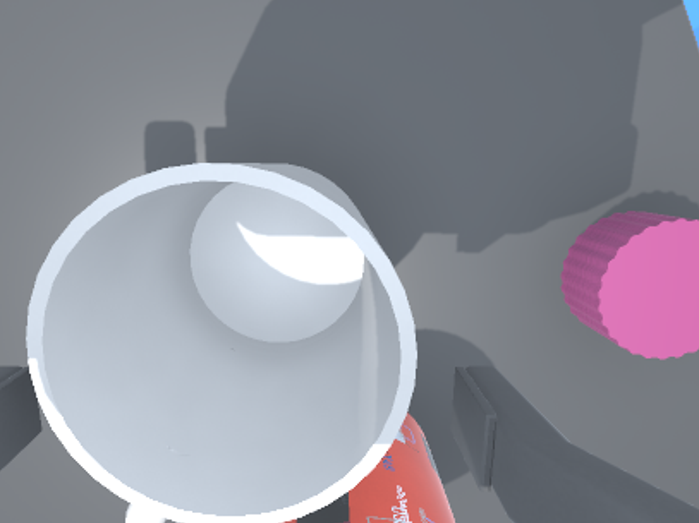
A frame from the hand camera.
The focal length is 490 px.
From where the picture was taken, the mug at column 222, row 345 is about 17.5 cm away.
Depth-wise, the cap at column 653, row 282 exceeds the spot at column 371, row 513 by 4.1 cm.
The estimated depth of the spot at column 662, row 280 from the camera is 17.1 cm.
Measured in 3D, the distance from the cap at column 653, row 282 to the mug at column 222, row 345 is 15.1 cm.
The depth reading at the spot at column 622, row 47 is 18.3 cm.
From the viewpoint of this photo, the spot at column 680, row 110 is 18.8 cm away.
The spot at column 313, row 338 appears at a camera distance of 19.1 cm.
